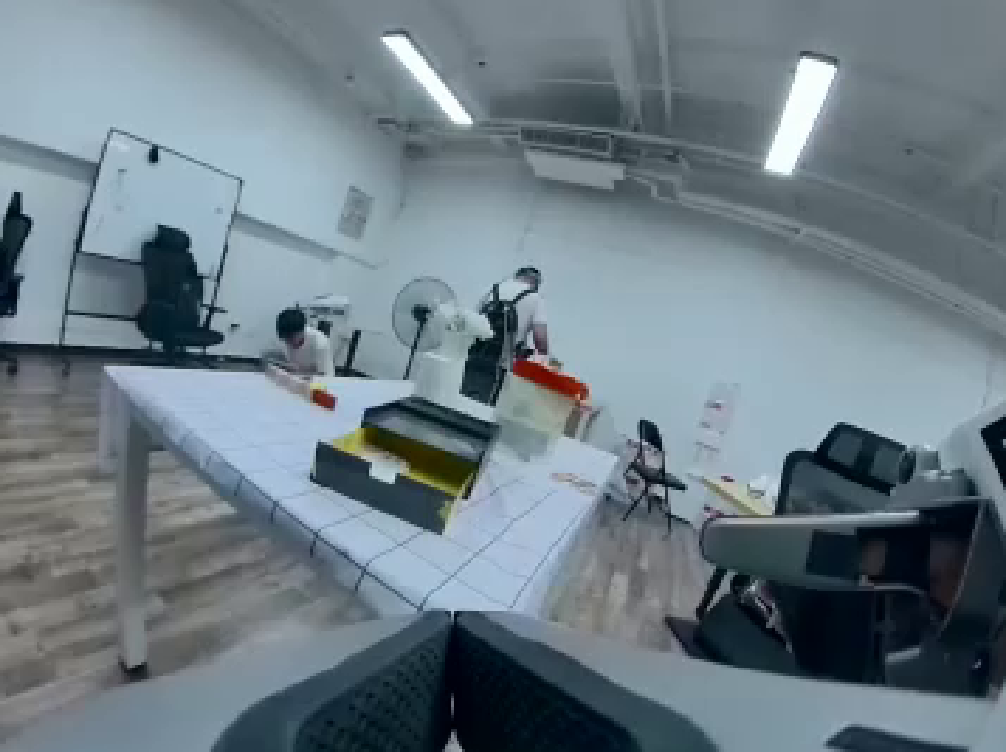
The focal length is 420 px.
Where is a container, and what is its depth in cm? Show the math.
Pixel: (536, 406)
Edge pixels: (502, 395), (565, 426)
Size in the image = sqrt((565 - 502)^2 + (426 - 395)^2) = 70 px
True size: about 16.7 cm
Distance from the camera = focal length * true size / size in the image = 420 * 16.7 / 70 = 100.2 cm
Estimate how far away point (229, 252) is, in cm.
357.9
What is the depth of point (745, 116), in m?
2.707
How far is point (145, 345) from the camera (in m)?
3.127
